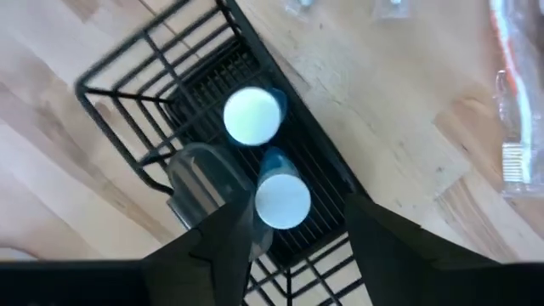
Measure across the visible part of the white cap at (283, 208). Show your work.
Physical size: about 2.2 cm
Edge pixels: (283, 174), (283, 229)
Apparent size = 229 - 174 = 55 px
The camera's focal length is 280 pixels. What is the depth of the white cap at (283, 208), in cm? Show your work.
Distance from the camera = focal length * physical size / apparent size = 280 * 2.2 / 55 = 11.2 cm
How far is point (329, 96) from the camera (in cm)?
20.5
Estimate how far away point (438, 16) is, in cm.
19.4
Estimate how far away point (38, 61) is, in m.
0.211
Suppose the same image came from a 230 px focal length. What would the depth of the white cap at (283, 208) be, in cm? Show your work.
Distance from the camera = focal length * physical size / apparent size = 230 * 2.2 / 55 = 9.2 cm
